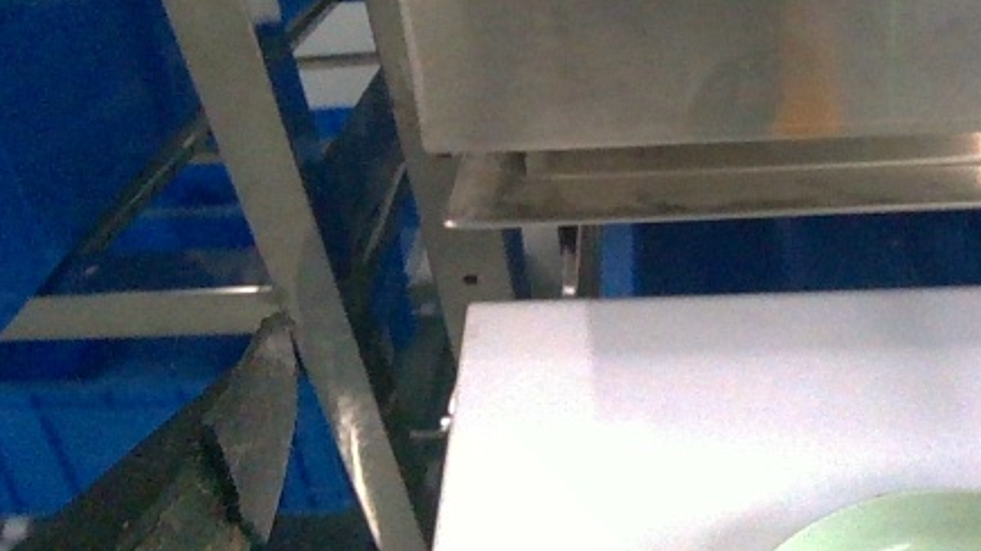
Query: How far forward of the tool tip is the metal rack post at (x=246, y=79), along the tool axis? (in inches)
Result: 12.5in
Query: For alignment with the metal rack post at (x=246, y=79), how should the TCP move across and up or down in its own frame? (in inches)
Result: left 6.4in, down 4.1in
